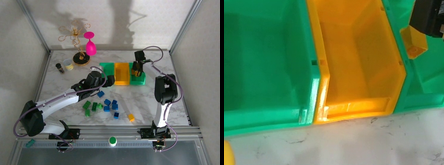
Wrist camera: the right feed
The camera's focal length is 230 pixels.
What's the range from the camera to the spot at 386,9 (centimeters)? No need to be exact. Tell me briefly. The spot at 386,9 has a depth from the camera of 34 centimeters.
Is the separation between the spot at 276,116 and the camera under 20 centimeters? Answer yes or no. No.
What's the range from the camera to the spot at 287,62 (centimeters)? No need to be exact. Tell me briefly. The spot at 287,62 sits 32 centimeters from the camera.
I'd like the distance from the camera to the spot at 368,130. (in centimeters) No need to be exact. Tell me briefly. Seen from the camera, the spot at 368,130 lies at a depth of 34 centimeters.
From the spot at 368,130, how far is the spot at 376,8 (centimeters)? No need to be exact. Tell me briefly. Measured in 3D, the distance from the spot at 368,130 to the spot at 376,8 is 18 centimeters.
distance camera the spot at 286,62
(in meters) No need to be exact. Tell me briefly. The estimated depth of the spot at 286,62 from the camera is 0.32 meters.
